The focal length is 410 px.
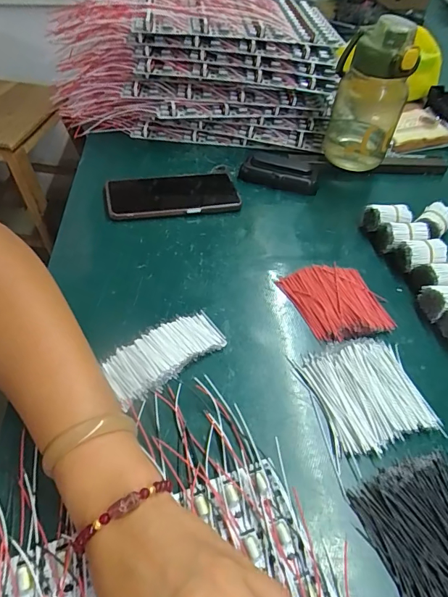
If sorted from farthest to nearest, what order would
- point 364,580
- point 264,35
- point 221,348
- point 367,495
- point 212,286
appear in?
point 264,35
point 212,286
point 221,348
point 367,495
point 364,580

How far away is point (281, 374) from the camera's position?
1.175ft

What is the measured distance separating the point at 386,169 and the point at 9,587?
0.609 meters

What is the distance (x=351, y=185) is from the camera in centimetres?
57.4

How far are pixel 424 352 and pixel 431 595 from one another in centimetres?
20.0

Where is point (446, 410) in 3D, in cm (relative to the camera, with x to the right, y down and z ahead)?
(19.0, 9.5, 34.6)

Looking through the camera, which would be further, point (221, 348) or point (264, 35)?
point (264, 35)

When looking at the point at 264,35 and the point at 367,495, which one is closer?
the point at 367,495

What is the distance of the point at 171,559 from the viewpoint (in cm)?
20.5

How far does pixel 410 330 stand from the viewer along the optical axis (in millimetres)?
405

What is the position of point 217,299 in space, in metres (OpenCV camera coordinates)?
(-0.007, 0.001, 0.411)

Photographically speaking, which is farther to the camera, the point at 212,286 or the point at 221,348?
the point at 212,286

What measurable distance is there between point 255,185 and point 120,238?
19.9 cm

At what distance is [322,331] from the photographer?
0.389 m

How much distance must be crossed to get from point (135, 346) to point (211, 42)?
16.91 inches

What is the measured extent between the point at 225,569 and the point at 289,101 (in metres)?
0.565

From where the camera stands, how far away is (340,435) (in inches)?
12.67

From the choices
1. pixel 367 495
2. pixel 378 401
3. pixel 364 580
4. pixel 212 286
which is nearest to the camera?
pixel 364 580

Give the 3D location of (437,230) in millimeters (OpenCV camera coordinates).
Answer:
(246, -78, 468)

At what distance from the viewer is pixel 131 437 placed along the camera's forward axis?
0.854 feet

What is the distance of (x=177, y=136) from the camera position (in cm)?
61.5

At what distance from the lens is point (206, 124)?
1.960 ft

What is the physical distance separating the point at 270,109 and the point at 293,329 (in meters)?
0.357
